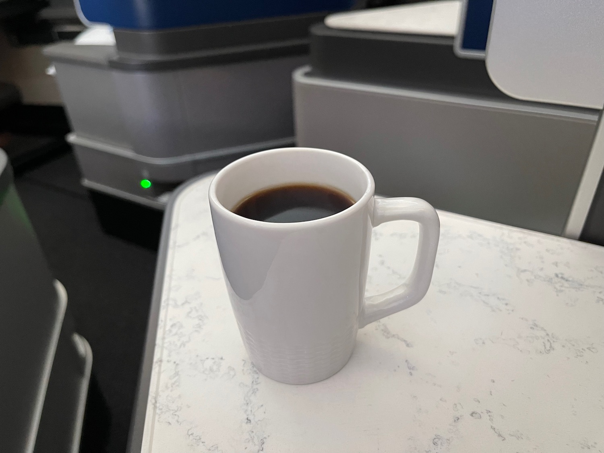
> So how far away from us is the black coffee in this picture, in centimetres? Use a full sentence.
In this image, the depth of the black coffee is roughly 33.4 centimeters.
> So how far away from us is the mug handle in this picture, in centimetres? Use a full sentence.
The scene depth at the mug handle is 31.6 centimeters.
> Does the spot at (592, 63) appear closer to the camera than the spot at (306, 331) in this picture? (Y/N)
N
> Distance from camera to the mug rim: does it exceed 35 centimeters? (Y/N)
N
